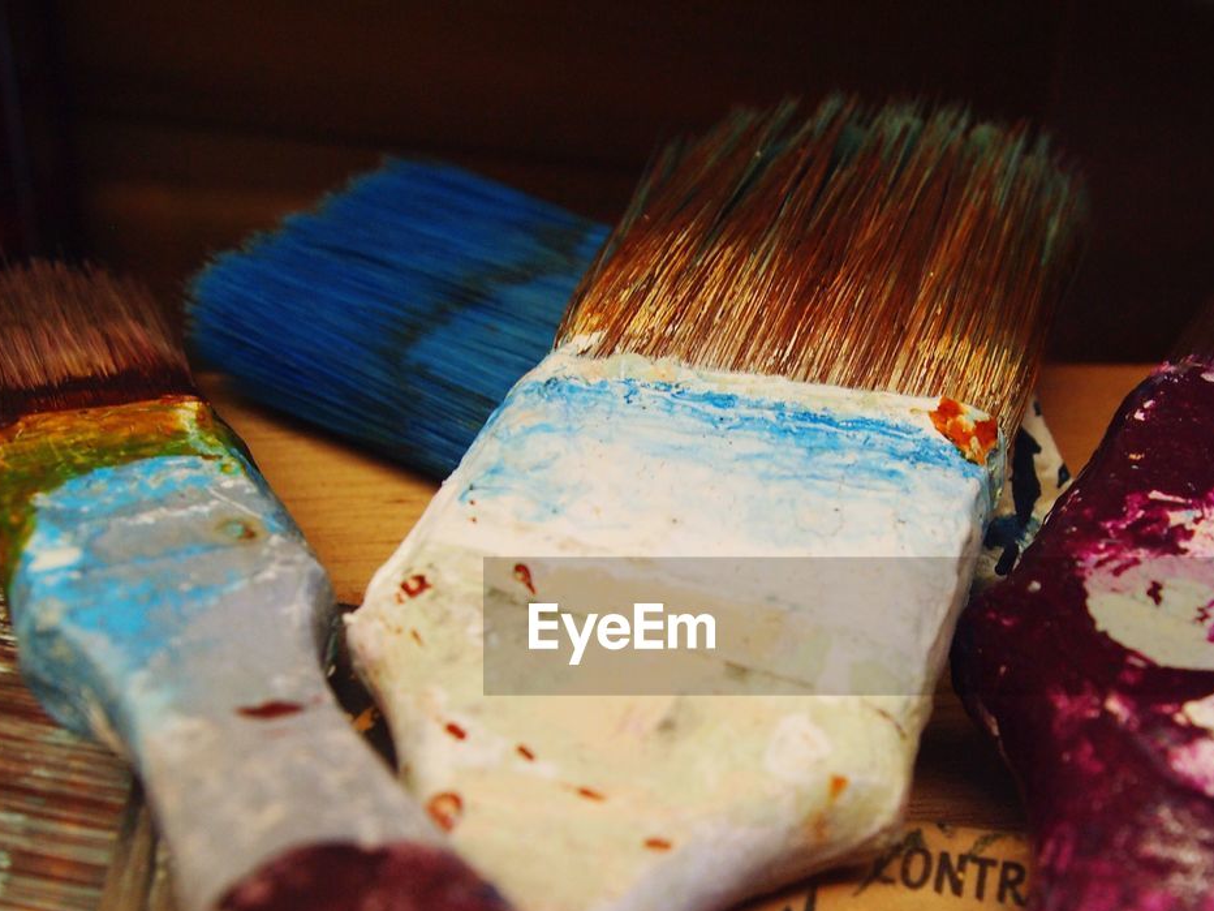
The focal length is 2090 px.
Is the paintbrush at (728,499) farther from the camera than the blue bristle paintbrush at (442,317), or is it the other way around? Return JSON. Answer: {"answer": "blue bristle paintbrush"}
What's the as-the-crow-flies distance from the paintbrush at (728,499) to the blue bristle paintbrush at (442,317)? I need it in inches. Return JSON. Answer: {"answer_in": 4}
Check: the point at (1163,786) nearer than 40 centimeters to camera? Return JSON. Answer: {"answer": true}
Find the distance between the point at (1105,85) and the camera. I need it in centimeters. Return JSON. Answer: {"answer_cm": 41}
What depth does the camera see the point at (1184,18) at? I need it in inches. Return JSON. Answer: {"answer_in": 16}
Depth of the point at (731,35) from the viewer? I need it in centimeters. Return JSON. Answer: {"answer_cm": 41}
